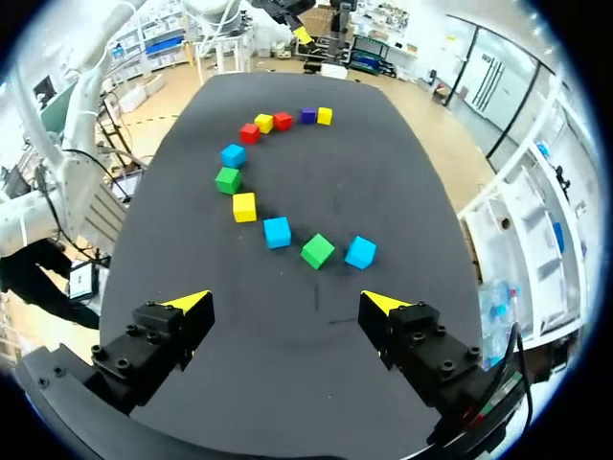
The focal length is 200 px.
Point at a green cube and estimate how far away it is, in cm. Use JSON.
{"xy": [318, 249], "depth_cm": 25.3}
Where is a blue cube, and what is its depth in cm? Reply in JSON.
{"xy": [360, 254], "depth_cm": 25.5}
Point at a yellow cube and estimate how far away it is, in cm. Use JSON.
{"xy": [243, 201], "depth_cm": 27.8}
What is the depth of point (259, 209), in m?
0.310
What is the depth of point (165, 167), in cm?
34.3
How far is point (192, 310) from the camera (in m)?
0.083
